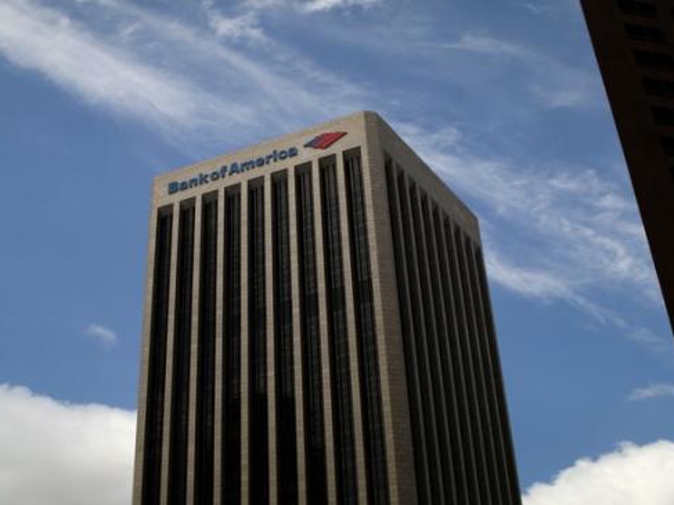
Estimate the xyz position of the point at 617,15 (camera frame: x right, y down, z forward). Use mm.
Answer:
(28805, -24399, 81415)

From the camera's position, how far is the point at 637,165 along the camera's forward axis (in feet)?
238

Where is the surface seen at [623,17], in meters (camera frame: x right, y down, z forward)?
(29.40, -24.28, 81.52)

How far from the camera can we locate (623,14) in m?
81.7

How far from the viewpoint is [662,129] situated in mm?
74518

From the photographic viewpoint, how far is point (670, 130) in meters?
74.6

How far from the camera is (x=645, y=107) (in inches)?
2975

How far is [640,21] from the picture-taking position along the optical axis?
3215 inches

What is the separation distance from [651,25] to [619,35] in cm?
415

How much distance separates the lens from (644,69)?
3076 inches

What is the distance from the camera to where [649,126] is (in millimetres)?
74428

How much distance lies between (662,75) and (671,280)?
23042 millimetres

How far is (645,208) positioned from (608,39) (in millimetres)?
19805

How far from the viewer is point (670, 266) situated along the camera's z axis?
6732cm

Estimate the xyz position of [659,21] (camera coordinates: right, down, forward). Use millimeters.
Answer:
(33125, -23866, 81877)
